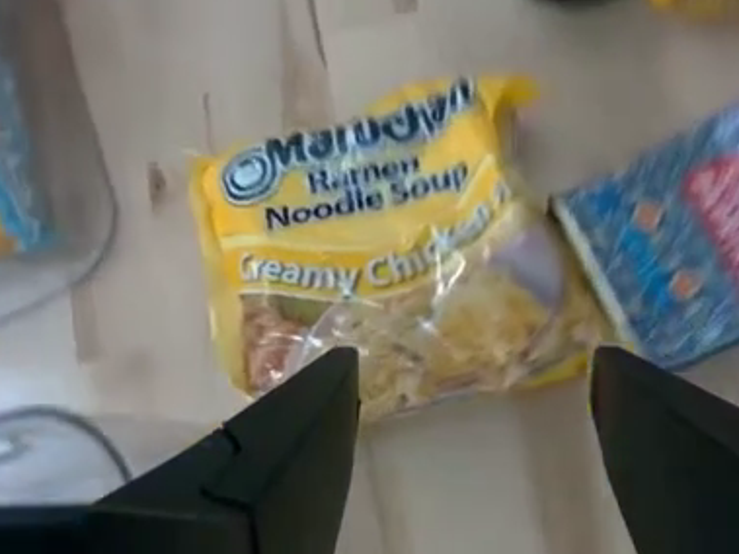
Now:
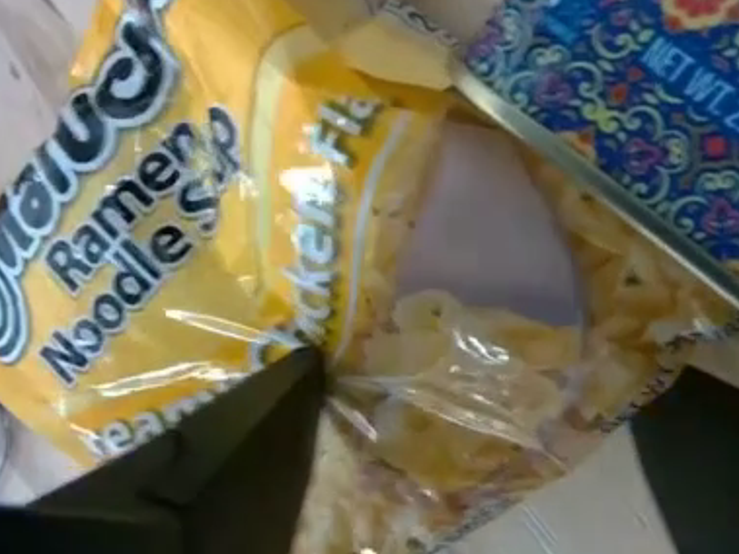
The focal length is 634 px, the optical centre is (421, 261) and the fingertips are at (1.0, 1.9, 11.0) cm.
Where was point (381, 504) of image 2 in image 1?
[398, 369]
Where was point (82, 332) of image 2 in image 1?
[300, 212]
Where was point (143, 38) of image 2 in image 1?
[416, 115]
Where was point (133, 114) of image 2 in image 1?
[393, 142]
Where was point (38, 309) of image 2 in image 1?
[283, 190]
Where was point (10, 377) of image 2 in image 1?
[227, 212]
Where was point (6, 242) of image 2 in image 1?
[288, 154]
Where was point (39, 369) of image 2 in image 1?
[257, 216]
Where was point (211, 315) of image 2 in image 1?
[364, 239]
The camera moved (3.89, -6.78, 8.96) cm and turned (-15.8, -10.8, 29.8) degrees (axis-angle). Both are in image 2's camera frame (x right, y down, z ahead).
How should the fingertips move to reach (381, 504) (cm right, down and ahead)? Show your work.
Match in image 1: (398, 369)
Lens distortion: small
With the camera's turn undone = (398, 369) rotated by (15.8, 10.8, -29.8) degrees = (526, 167)
Parallax in y = 167 - 504 = -337 px
Pixels from centre = 167 - 261 = -94 px
Depth = (focal length * move down - pixels from centre * move ahead) / parallax = (634 * (-6.78) - (-94) * 8.96) / (-337) = (-4298.52 - (-842.24)) / (-337) = -3456.28 / (-337) = 10.3 cm
Right of the camera = (x - centre x) * depth / focal length = (381 - 421) * 10.3 / 634 = -0.6 cm
Down from the camera = (y - centre y) * depth / focal length = (504 - 261) * 10.3 / 634 = 3.9 cm
From the fingertips = (right, down, depth) - fingertips = (-0.6, 3.9, 10.3) - (1.0, 1.9, 11.0) = (-1.6, 2.0, -0.7) cm
Would closing now pinch that exact spot? maybe
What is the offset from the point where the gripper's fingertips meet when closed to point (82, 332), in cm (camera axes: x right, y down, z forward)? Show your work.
Match in image 1: (300, 212)
Lens distortion: small
With the camera's turn undone = (300, 212) rotated by (15.8, 10.8, -29.8) degrees = (359, 78)
Parallax in x = 359 - 82 = 277 px
Pixels from centre = 359 - 421 = -62 px
Depth = (focal length * move right - pixels from centre * move ahead) / parallax = (634 * 3.89 - (-62) * 8.96) / 277 = (2466.26 - (-555.52)) / 277 = 3021.78 / 277 = 10.9 cm
Right of the camera = (x - centre x) * depth / focal length = (82 - 421) * 10.9 / 634 = -5.8 cm
Down from the camera = (y - centre y) * depth / focal length = (332 - 261) * 10.9 / 634 = 1.2 cm
From the fingertips = (right, down, depth) - fingertips = (-5.8, 1.2, 10.9) - (1.0, 1.9, 11.0) = (-6.8, -0.7, -0.1) cm
Would closing now pinch that exact spot? no
